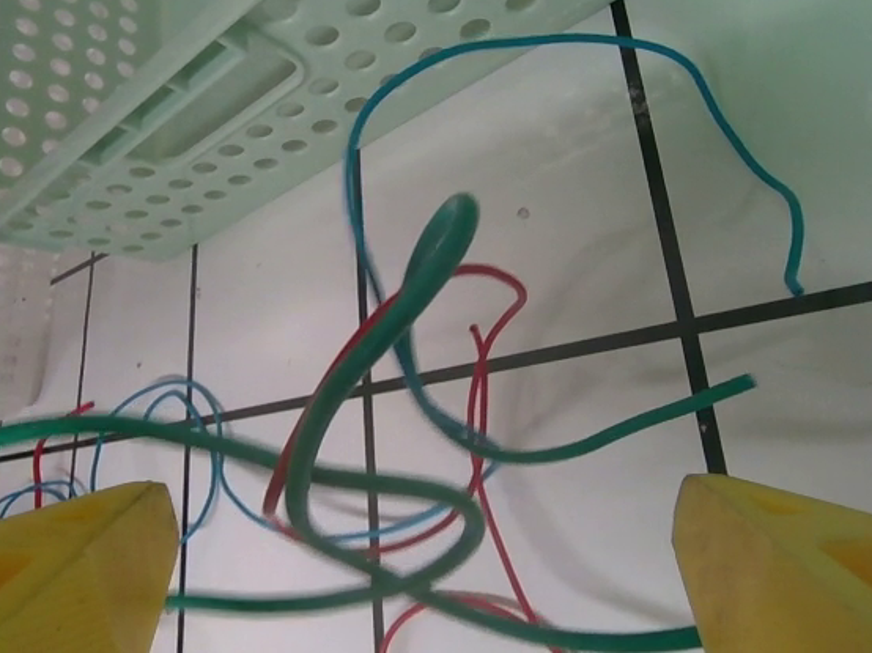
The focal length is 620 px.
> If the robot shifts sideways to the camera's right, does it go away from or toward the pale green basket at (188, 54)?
Away from
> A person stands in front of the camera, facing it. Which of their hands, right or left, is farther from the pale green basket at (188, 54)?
Left
